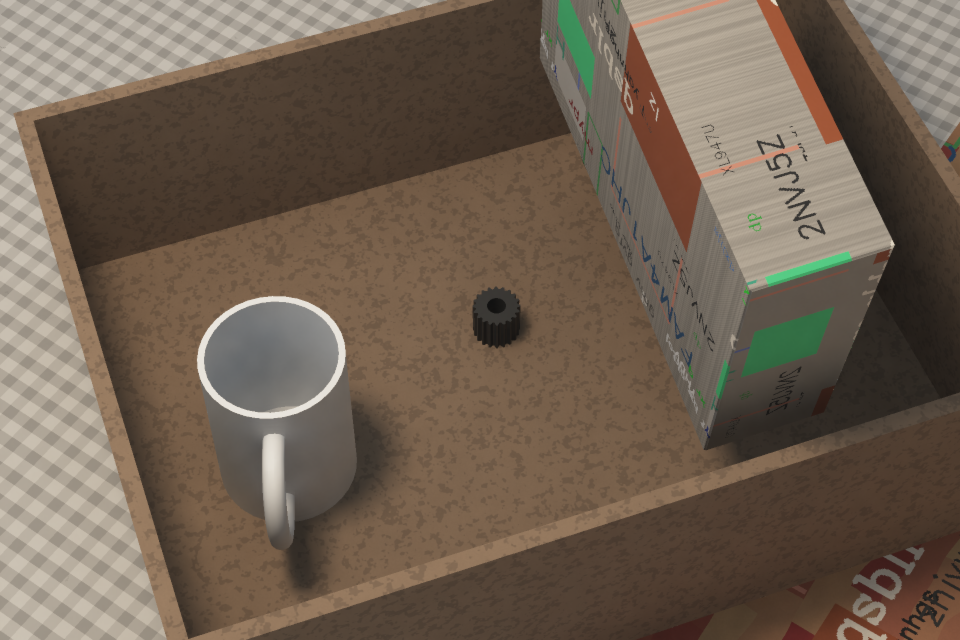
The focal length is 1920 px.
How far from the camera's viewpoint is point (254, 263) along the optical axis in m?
1.001

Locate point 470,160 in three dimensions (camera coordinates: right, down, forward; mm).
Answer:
(-5, -86, 1041)

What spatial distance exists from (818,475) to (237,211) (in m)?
0.355

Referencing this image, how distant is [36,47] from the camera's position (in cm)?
109.6

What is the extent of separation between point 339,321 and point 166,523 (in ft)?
0.460

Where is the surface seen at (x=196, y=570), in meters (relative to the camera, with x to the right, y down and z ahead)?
(-0.132, 0.117, 0.897)

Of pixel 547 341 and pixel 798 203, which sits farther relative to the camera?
pixel 547 341

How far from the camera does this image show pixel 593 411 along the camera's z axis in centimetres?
94.8

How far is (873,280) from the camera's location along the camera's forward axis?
0.739 m

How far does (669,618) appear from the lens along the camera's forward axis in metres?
0.874

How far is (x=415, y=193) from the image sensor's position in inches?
40.48

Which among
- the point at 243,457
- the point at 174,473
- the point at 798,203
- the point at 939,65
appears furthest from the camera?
the point at 939,65

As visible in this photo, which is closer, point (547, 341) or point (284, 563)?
point (284, 563)

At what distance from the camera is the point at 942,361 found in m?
0.937

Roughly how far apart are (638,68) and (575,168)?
27.1 centimetres

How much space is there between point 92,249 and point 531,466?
0.840 ft

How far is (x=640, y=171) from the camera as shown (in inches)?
32.07

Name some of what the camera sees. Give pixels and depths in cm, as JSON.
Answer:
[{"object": "gear", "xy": [496, 317], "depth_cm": 95.6}, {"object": "box", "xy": [722, 198], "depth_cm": 72.5}]
